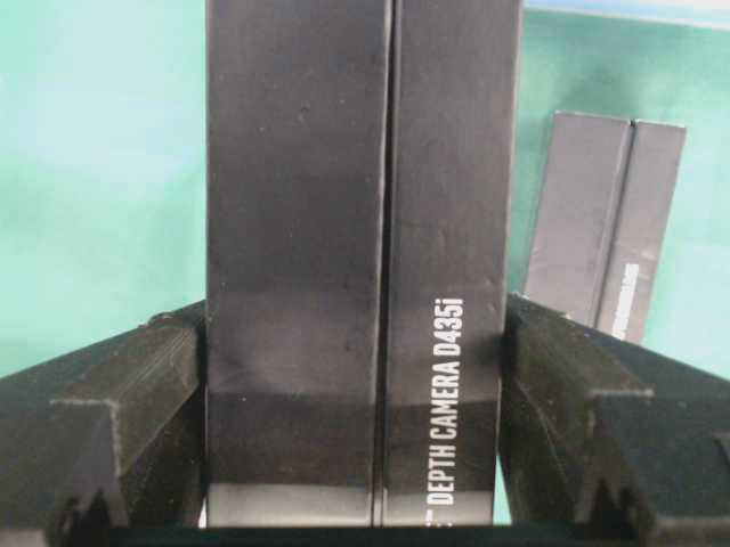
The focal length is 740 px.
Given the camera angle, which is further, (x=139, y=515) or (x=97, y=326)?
(x=97, y=326)

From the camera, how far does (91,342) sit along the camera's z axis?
0.479 meters

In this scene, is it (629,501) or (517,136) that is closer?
(629,501)

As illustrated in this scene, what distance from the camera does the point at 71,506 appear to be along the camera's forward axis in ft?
0.268

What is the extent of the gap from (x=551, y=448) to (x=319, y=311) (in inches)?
1.73

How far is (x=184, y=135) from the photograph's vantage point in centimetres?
43.8

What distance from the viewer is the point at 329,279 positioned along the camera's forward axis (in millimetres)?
119

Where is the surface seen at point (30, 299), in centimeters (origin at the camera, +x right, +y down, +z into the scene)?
(-21.4, 1.0, 48.0)

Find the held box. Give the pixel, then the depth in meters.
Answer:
[359, 252], 0.118 meters

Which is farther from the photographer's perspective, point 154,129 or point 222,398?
point 154,129

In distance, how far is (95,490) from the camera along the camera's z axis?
87 mm

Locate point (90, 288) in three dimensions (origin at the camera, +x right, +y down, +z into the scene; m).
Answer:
(-0.171, 0.004, 0.470)

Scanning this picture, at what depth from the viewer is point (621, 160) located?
12.25 inches

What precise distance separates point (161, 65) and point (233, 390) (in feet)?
1.169

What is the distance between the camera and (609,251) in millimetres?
320

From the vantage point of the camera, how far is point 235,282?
0.388 ft

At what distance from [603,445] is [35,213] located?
448 millimetres
